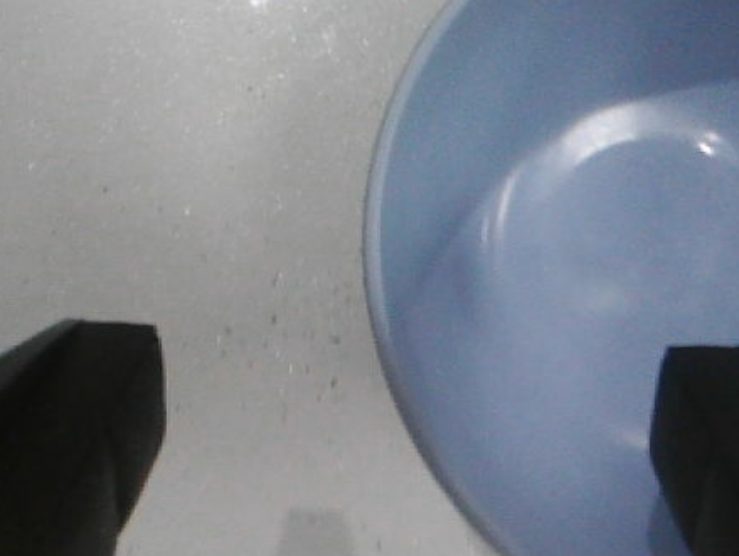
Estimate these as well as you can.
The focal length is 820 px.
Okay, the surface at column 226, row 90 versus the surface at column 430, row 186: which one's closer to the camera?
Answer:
the surface at column 430, row 186
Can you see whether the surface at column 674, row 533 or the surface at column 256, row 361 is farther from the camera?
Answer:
the surface at column 256, row 361
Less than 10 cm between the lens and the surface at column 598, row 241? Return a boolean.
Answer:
false
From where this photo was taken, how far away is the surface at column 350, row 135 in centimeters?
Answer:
approx. 20.8 cm
